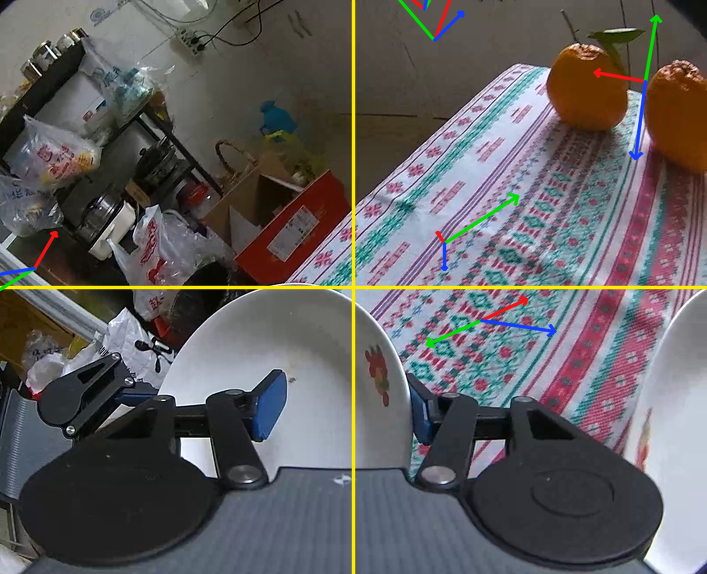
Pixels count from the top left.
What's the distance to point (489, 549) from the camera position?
3.6 cm
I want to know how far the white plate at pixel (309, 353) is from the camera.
17.4 cm
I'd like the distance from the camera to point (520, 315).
16.4 cm
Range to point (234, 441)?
6.8 cm
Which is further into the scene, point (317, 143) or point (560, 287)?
point (317, 143)
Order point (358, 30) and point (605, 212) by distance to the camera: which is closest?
point (605, 212)
